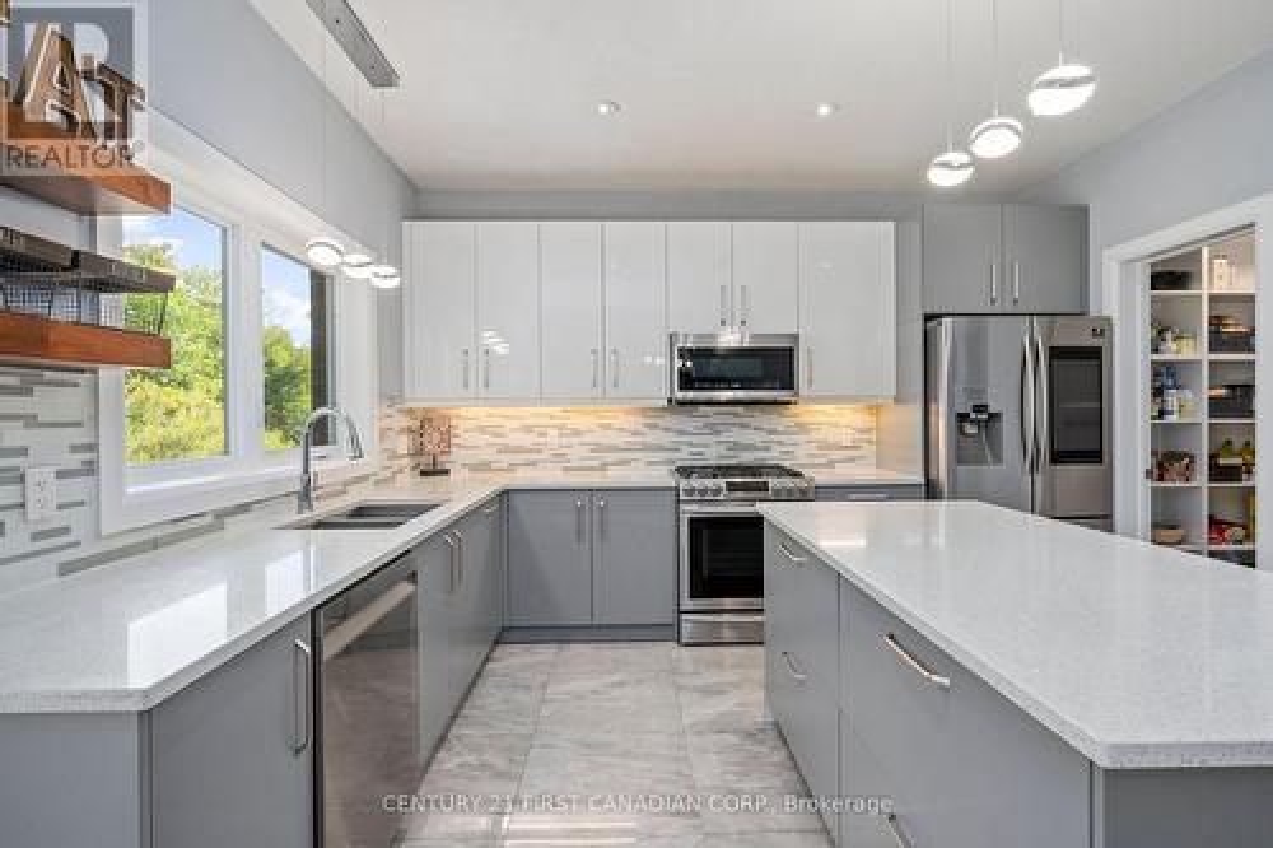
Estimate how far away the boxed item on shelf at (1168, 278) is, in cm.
392.0
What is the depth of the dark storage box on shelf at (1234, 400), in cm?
404.3
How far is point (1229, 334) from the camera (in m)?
4.04
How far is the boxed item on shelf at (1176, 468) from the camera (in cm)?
382.4
